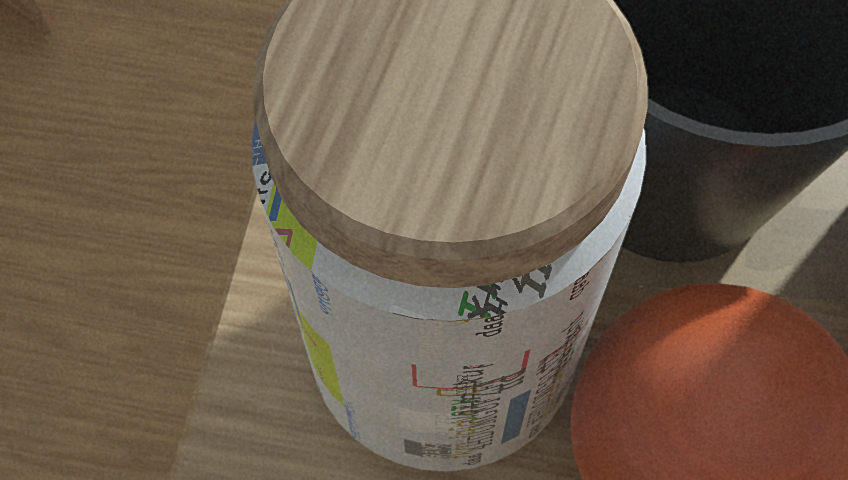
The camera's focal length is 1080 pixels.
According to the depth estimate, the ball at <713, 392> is 220 millimetres from the camera.
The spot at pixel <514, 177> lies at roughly 169 millimetres from the camera.
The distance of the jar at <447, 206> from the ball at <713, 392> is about 85 millimetres.
